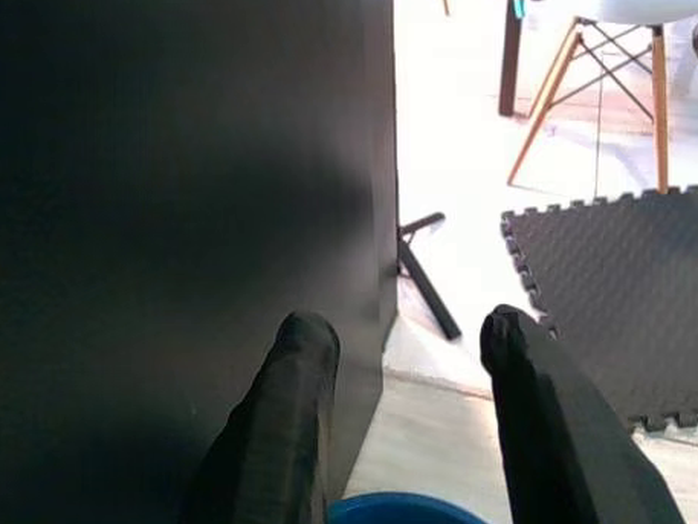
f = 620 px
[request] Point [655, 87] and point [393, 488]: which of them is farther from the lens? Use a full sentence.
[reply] Ranking point [655, 87] and point [393, 488] by depth, the farther comes out as point [655, 87].
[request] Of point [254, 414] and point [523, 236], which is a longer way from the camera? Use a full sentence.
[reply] Seen from the camera, of point [254, 414] and point [523, 236] the further one is point [523, 236].
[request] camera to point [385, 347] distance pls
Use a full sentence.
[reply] In camera coordinates, point [385, 347] has a depth of 105.0cm.
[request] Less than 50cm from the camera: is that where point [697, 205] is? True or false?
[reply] False.
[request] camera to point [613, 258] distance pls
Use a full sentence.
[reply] The camera sees point [613, 258] at a depth of 114.8cm.
